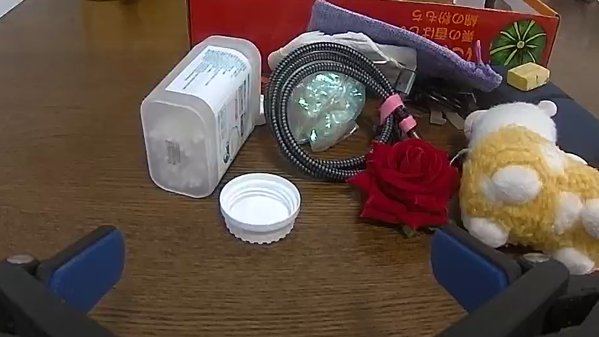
Laying a cloth over one half of the frame, left or right, which half leaves the plush toy uncovered?
left

Measuring how far the white cap at [258, 202] is from the plush toy, with the tape's end hooked on the plush toy, which way does the tape run across the photo: left or right?
left

